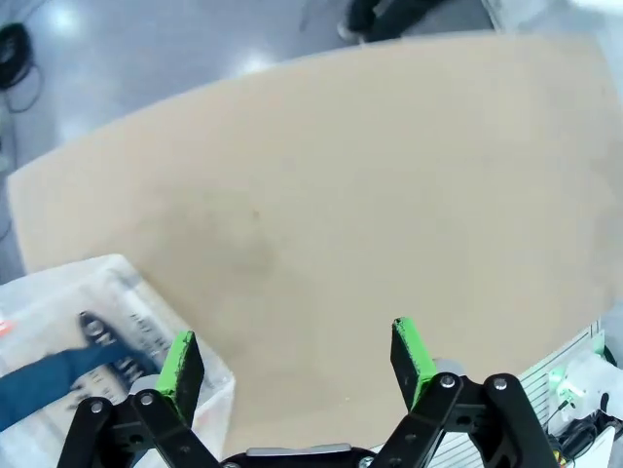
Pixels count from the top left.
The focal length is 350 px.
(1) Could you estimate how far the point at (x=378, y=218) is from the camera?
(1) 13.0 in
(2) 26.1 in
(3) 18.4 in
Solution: (3)
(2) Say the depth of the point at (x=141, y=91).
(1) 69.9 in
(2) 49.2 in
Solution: (2)
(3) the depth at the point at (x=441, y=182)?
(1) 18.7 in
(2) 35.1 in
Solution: (1)
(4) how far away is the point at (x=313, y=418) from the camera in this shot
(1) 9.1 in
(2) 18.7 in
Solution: (2)
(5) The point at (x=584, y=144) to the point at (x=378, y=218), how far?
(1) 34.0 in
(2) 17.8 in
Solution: (2)
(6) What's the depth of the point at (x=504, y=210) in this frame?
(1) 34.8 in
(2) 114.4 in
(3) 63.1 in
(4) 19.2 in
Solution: (4)
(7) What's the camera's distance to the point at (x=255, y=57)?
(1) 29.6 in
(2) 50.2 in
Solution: (2)
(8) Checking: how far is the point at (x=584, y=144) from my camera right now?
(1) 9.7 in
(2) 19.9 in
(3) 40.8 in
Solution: (2)
